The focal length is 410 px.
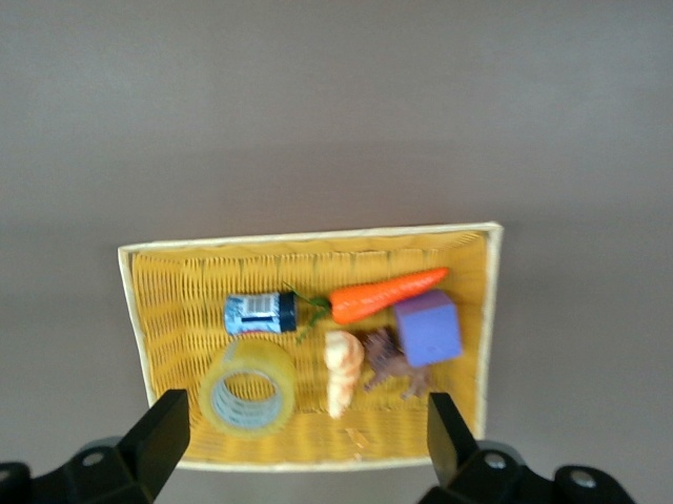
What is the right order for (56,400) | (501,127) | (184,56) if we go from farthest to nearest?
(56,400) → (501,127) → (184,56)

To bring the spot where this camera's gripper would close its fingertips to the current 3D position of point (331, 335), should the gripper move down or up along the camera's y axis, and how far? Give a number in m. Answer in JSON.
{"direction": "down", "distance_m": 0.029}

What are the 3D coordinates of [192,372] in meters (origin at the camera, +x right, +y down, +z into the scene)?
(-0.185, 0.151, 0.514)

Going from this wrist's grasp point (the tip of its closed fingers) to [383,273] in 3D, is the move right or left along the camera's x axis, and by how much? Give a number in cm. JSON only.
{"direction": "right", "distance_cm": 6.3}

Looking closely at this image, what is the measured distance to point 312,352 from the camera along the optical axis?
51.2 centimetres

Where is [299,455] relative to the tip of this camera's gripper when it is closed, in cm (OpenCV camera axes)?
(-3.8, 18.5, 32.8)

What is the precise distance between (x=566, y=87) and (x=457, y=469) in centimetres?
45.5

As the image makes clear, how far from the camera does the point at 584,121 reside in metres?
0.444

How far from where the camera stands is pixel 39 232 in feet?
1.514

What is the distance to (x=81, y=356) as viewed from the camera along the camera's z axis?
0.506 meters

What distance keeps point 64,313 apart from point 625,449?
2.505 feet

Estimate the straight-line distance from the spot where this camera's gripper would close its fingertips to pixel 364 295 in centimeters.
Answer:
30.0

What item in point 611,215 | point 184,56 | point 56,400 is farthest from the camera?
point 56,400

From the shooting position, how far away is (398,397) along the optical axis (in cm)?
52.3

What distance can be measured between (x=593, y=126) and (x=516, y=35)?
0.133m

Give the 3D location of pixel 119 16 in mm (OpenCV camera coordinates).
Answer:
(-220, -239, 404)

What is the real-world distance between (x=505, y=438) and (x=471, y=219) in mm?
314

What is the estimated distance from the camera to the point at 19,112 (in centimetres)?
42.6

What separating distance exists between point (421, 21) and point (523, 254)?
28.4 cm

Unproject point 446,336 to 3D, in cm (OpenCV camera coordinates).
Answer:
(11.6, 9.0, 43.9)

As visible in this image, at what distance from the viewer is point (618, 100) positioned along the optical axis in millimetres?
439

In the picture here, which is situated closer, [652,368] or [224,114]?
[224,114]

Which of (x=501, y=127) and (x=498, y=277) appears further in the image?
(x=498, y=277)

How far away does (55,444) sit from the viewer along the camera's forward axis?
540mm

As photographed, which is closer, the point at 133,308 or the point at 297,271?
the point at 133,308

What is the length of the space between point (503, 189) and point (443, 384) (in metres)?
0.248

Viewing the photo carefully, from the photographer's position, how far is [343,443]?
0.500m
